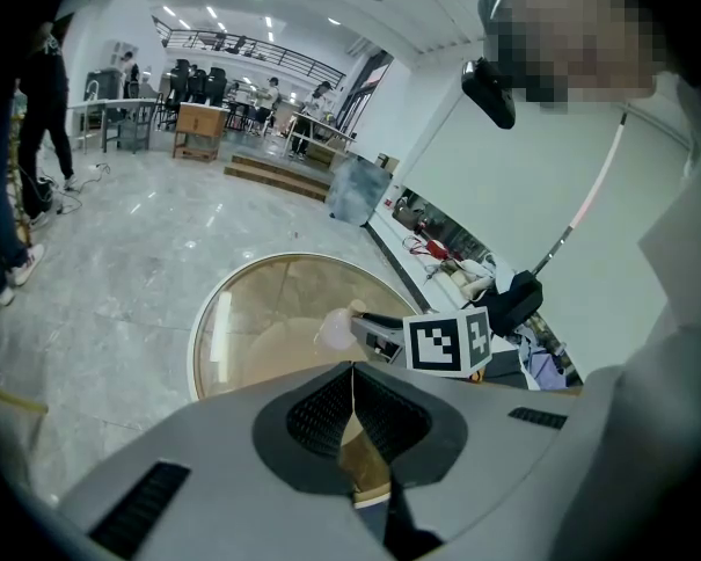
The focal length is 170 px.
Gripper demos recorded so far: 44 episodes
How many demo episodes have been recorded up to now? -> So far, 44 episodes have been recorded.
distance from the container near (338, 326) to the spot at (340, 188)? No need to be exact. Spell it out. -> two hundred four centimetres
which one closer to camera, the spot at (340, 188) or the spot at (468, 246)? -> the spot at (468, 246)
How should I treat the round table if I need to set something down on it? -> Gently, avoiding knocks
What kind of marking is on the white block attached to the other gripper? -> Black and white square code patterns
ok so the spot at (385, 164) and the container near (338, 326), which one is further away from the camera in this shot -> the spot at (385, 164)
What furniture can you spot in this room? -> Round table, chairs, desks, wooden cabinet
